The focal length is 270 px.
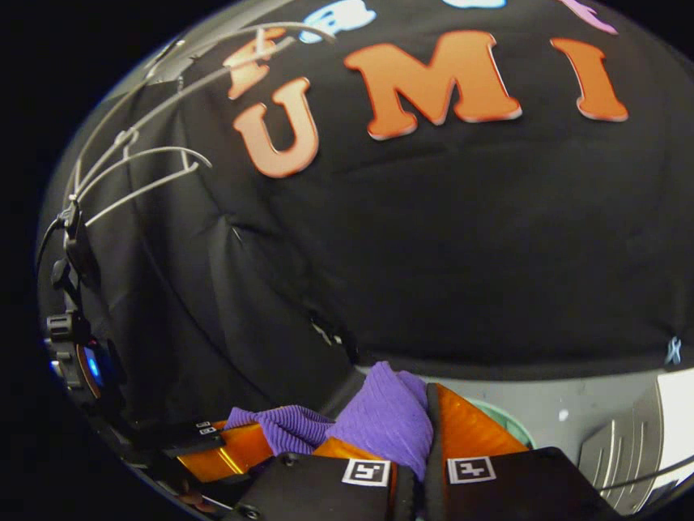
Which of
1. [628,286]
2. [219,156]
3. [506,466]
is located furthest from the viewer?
[219,156]

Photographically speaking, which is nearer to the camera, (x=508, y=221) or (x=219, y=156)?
(x=508, y=221)

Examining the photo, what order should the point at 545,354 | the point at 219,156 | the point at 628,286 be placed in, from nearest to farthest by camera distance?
the point at 628,286
the point at 545,354
the point at 219,156

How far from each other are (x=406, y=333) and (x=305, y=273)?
0.50 metres

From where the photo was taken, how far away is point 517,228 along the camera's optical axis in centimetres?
54.5

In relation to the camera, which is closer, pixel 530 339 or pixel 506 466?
pixel 506 466

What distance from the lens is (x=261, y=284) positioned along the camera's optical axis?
1.03 meters

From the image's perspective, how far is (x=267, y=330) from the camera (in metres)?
1.01

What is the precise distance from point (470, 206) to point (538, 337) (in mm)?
551

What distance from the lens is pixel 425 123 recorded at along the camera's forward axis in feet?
1.73

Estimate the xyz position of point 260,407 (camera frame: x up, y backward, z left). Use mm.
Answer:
(-663, -888, 409)

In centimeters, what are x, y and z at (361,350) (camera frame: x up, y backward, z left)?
(-48.0, -116.4, -5.4)

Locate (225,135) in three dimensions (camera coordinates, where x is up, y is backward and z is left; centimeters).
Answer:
(51.5, -78.9, 48.5)

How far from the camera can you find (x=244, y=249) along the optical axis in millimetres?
1012

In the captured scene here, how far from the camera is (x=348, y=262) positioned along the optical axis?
0.89 metres

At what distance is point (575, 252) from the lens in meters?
0.48

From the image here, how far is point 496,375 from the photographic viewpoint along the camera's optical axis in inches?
30.58

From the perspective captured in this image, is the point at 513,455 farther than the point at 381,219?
No

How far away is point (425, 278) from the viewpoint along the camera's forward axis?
76.2 centimetres

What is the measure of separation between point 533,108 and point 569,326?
28.97 inches

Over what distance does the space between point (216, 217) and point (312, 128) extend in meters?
0.56

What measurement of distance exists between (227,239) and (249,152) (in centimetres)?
38.6

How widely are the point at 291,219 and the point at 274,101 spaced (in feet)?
1.58
